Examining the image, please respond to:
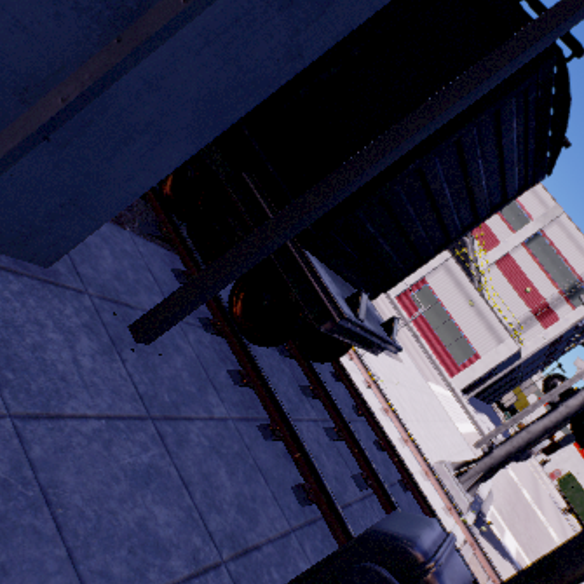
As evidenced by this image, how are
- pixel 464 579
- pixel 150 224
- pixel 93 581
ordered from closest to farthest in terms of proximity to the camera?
pixel 464 579, pixel 93 581, pixel 150 224

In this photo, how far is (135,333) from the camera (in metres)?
5.26

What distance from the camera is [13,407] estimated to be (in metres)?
3.58

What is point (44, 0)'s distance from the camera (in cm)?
345

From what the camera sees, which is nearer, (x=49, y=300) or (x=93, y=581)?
(x=93, y=581)

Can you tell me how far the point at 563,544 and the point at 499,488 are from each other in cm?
2331

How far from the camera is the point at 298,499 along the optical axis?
5734mm

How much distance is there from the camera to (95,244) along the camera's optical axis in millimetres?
5863

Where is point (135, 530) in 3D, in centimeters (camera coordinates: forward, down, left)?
(364, 151, 95)

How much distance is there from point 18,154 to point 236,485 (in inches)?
118

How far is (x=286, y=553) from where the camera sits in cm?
486

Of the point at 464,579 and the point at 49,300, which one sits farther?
the point at 49,300

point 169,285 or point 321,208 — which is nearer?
point 321,208

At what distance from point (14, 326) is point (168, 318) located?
4.28ft

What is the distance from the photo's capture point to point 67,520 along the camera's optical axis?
3.30 meters

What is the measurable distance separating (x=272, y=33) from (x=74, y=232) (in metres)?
2.12

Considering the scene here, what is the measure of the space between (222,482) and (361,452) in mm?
3622

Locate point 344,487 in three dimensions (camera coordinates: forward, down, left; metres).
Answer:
(7.02, 2.53, -0.70)

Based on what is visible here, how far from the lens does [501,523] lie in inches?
680

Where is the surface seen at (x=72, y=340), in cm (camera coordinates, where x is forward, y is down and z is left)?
(450, 39, 157)

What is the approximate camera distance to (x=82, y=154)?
4.12 meters

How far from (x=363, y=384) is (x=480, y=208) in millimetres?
5241

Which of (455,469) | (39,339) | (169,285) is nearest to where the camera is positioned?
(39,339)
